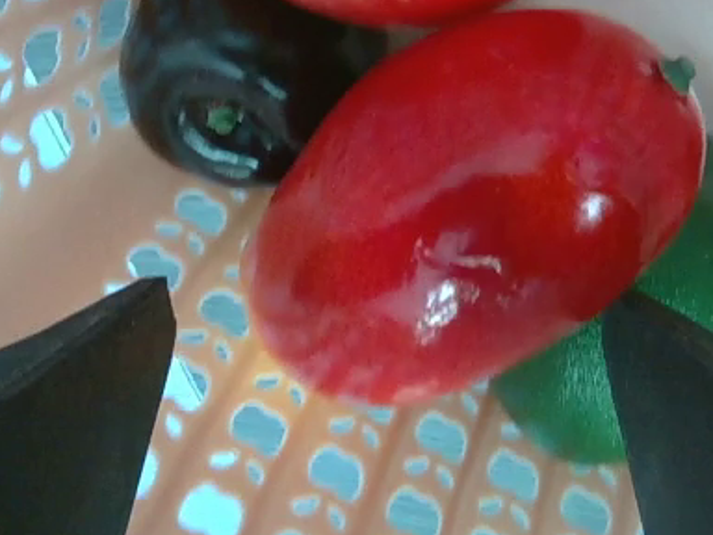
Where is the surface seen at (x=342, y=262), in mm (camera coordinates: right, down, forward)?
(-2, -1, 127)

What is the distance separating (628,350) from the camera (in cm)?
12.8

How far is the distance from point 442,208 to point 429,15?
37 mm

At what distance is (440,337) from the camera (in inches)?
4.91

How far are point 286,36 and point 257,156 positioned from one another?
0.031 m

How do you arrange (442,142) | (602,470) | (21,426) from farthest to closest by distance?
(602,470) → (442,142) → (21,426)

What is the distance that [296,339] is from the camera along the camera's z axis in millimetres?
138

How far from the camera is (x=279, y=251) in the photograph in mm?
138

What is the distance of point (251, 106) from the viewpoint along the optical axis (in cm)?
16.1

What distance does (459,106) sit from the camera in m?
0.116

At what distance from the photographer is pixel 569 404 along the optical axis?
6.76 inches

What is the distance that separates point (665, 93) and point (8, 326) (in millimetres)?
143

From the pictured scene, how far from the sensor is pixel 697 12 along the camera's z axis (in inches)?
6.74

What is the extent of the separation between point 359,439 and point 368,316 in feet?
0.195

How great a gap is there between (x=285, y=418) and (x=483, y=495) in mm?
53

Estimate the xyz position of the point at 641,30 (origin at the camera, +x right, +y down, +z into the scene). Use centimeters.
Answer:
(7.4, -6.1, 18.0)

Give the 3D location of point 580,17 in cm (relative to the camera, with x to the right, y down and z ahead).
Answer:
(3.9, -4.3, 12.0)

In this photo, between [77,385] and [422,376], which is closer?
[77,385]

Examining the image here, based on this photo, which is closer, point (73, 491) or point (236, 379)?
point (73, 491)

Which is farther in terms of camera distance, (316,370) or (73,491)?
(316,370)

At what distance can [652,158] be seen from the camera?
114 mm

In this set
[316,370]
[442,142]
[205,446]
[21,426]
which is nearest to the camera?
[21,426]
